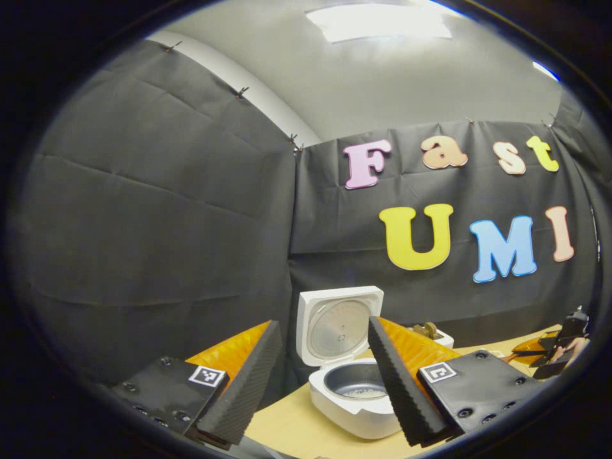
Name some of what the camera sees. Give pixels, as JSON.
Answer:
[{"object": "rice cooker", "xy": [354, 396]}]

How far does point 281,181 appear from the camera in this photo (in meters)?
1.271

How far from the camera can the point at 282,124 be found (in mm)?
2367

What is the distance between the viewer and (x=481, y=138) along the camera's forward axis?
735 millimetres

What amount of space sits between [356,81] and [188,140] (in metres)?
2.290

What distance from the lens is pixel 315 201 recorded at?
4.042 feet

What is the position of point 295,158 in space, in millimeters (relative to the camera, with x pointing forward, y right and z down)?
(1484, -89, -621)

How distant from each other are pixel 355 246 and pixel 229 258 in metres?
0.612

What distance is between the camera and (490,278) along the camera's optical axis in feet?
1.953

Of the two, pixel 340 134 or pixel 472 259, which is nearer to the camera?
pixel 472 259

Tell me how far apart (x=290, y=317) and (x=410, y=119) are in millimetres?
2998

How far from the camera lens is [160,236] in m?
0.538

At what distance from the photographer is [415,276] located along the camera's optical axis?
811 mm

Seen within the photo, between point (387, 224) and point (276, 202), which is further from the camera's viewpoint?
point (276, 202)

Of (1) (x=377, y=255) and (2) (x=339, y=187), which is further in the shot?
(2) (x=339, y=187)

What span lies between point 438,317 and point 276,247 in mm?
944

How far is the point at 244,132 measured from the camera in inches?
37.61

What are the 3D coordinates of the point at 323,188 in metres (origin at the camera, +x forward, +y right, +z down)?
(1.237, 0.106, -0.290)
